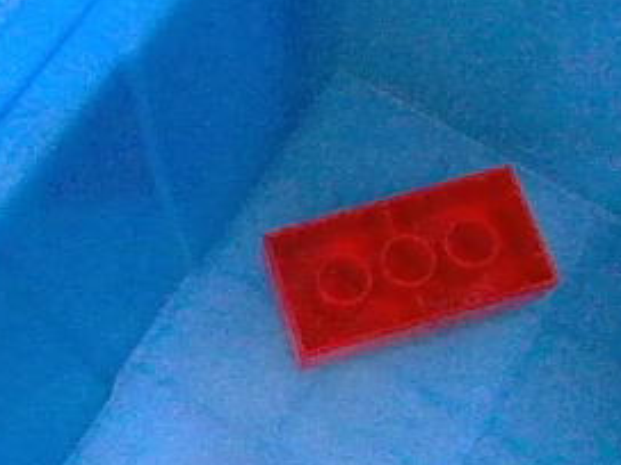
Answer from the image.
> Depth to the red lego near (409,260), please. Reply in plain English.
Seen from the camera, the red lego near (409,260) lies at a depth of 22.1 cm.
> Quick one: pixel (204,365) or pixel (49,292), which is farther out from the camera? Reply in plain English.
In this photo, of pixel (49,292) and pixel (204,365), the more distant one is pixel (204,365).
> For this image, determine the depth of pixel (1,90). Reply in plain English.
Pixel (1,90) is at a depth of 13.3 cm.
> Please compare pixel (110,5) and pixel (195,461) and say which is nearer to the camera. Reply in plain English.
Weighing pixel (110,5) against pixel (195,461) for camera distance, the nearer is pixel (110,5).
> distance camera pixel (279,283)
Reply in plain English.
In camera coordinates, pixel (279,283) has a depth of 21.7 cm.
